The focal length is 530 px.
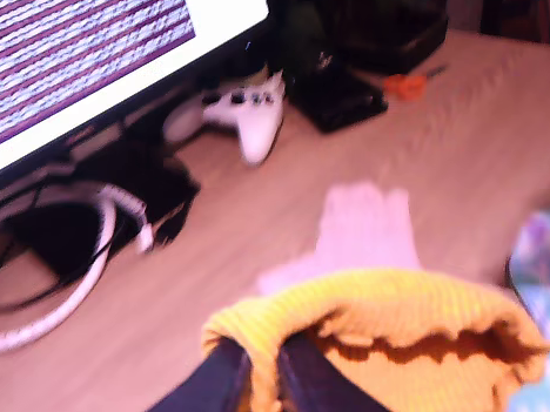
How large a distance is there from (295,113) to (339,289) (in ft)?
1.909

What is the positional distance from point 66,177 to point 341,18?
0.402 metres

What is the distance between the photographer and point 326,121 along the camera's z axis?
63.4 centimetres

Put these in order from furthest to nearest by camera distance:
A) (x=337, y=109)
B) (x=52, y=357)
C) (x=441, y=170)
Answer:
1. (x=337, y=109)
2. (x=441, y=170)
3. (x=52, y=357)

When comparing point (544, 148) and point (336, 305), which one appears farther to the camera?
point (544, 148)

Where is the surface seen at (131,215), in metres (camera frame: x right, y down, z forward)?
(-0.156, 0.010, 0.568)

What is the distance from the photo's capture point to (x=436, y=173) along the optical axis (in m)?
0.559

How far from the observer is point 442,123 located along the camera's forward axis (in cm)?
62.2

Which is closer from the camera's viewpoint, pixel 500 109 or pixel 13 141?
pixel 13 141

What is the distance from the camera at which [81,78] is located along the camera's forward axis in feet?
1.611

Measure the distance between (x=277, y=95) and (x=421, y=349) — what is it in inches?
21.11

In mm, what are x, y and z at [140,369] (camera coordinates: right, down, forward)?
(-110, 134, 430)

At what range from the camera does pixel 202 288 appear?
487 mm

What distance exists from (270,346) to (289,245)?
402 millimetres

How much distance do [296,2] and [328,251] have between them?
1.175 ft

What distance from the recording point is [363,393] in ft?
0.299

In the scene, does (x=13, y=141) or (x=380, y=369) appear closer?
(x=380, y=369)

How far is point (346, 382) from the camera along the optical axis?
0.095 meters

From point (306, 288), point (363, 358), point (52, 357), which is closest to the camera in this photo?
point (306, 288)

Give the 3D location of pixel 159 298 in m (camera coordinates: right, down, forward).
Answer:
(-0.107, 0.086, 0.486)

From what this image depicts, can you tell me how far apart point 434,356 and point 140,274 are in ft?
1.320

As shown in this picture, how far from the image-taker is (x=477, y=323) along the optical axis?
0.144 meters

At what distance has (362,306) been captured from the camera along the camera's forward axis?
0.425 ft
